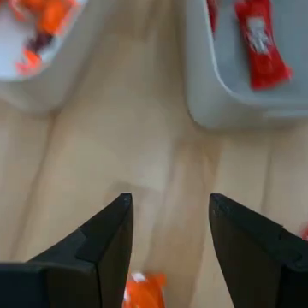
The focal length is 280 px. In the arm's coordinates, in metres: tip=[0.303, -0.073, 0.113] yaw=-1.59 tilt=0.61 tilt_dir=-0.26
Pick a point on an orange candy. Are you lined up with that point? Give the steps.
Orange candy: at (143, 286)
Where the gripper would land if it went straight down: (136, 215)
Error right in the image: about 0.004 m
Error up in the image: about -0.051 m
Image right, in the arm's axes = (cos(yaw), sin(yaw)) = (cos(-1.59), sin(-1.59)) = (-0.019, -1.000)
Image up, in the arm's axes = (-sin(yaw), cos(yaw)) = (1.000, -0.019)
Move = error right * image right + error up * image up = 0.004 * (-0.019, -1.000) + (-0.051) * (1.000, -0.019) = (-0.051, -0.003) m
Goal = tip + move = (0.303, -0.073) + (-0.051, -0.003) = (0.252, -0.076) m
Length of the move = sqrt((-0.051)^2 + (-0.003)^2) = 0.051 m
Lined up (within 0.02 m)? 0.051 >= 0.02, so no
